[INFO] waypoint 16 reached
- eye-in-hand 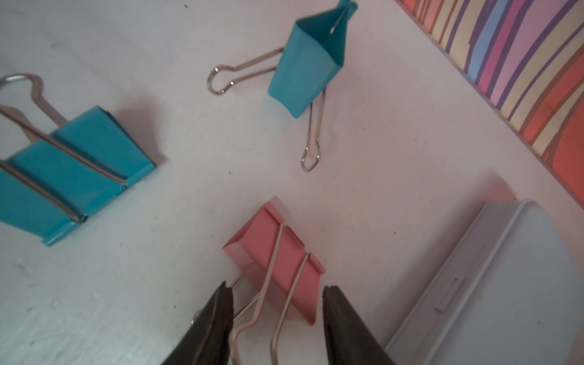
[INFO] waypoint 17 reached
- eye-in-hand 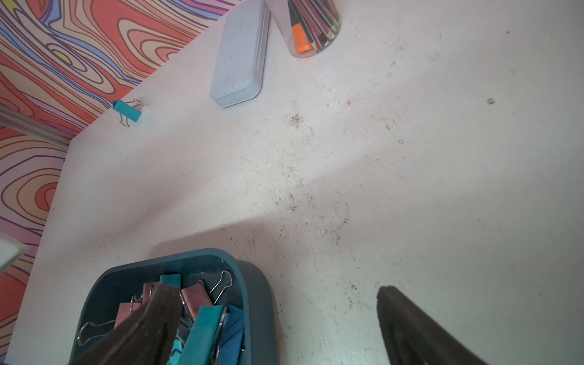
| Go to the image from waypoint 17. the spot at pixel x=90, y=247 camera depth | 0.42 m |
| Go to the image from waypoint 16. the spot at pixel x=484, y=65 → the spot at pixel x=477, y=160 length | 0.10 m |
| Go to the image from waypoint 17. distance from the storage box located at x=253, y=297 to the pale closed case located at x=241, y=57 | 0.33 m |
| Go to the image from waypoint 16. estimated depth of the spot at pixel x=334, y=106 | 0.14 m |
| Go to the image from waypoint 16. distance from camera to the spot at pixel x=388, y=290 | 0.14 m |
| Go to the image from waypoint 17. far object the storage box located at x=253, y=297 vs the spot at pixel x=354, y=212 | The spot at pixel x=354, y=212 |
